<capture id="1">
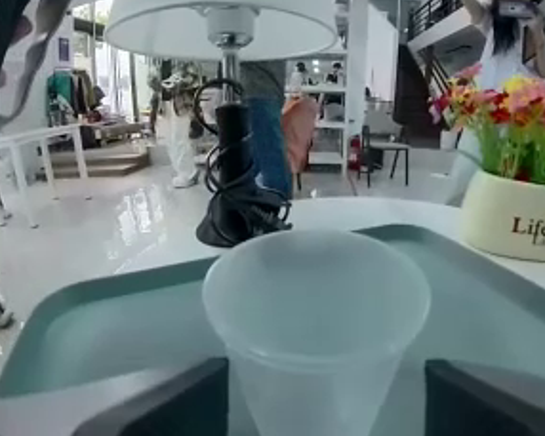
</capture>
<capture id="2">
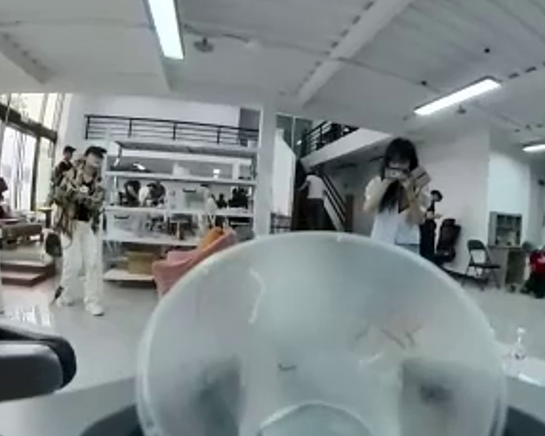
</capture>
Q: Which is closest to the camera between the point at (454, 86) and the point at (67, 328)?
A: Checking the point at (454, 86) against the point at (67, 328), the one with less depth is the point at (67, 328).
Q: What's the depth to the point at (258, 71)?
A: The point at (258, 71) appears at a camera distance of 381 centimetres.
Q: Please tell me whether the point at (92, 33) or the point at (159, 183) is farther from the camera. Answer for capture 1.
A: Comparing the point at (159, 183) and the point at (92, 33), the more distant object is the point at (92, 33).
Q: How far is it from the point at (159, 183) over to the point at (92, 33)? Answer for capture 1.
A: Between the point at (159, 183) and the point at (92, 33), the distance is 606 centimetres.
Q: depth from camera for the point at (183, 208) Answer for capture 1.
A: The point at (183, 208) lies at roughly 266 centimetres from the camera.
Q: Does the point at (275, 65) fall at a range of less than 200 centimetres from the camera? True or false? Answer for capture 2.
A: False.
